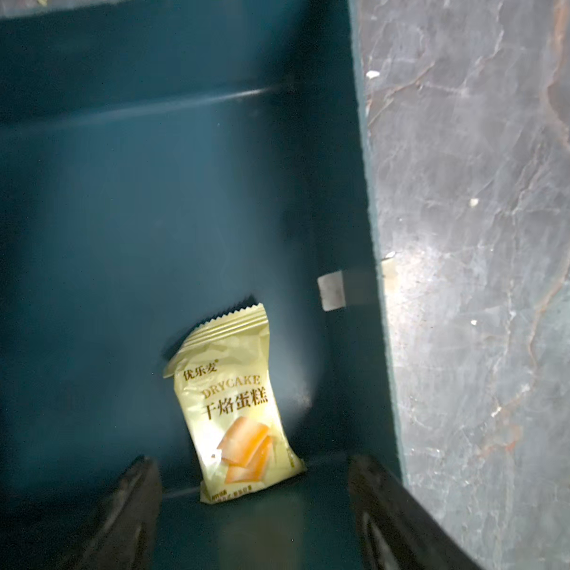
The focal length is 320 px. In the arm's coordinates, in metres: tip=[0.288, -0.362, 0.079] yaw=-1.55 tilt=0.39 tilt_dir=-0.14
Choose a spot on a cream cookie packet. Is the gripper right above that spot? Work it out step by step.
Cream cookie packet: at (235, 409)
Going straight down, the gripper lands at: (246, 392)
Gap right in the image ≈ -0.005 m
Gap up in the image ≈ -0.008 m
Image right, in the arm's axes = (cos(yaw), sin(yaw)) = (cos(-1.55), sin(-1.55)) = (0.021, -1.000)
Image up, in the arm's axes = (-sin(yaw), cos(yaw)) = (1.000, 0.021)
Move = gap right × image right + gap up × image up = -0.005 × (0.021, -1.000) + (-0.008) × (1.000, 0.021) = (-0.008, 0.005) m
Goal = tip + move = (0.288, -0.362) + (-0.008, 0.005) = (0.280, -0.357) m
Distance to move = √((-0.008)² + 0.005²) = 0.009 m
Lined up (within 0.02 m)? 0.009 < 0.02, so yes
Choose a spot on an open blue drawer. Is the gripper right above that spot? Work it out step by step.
Open blue drawer: at (48, 222)
Going straight down, the gripper lands at: (246, 392)
Gap right in the image ≈ -0.090 m
Gap up in the image ≈ 0.076 m
Image right, in the arm's axes = (cos(yaw), sin(yaw)) = (cos(-1.55), sin(-1.55)) = (0.021, -1.000)
Image up, in the arm's axes = (-sin(yaw), cos(yaw)) = (1.000, 0.021)
Move = gap right × image right + gap up × image up = -0.090 × (0.021, -1.000) + 0.076 × (1.000, 0.021) = (0.074, 0.092) m
Goal = tip + move = (0.288, -0.362) + (0.074, 0.092) = (0.362, -0.270) m
Distance to move = √(0.074² + 0.092²) = 0.118 m
Lined up (within 0.02 m)? 0.118 ≥ 0.02, so no
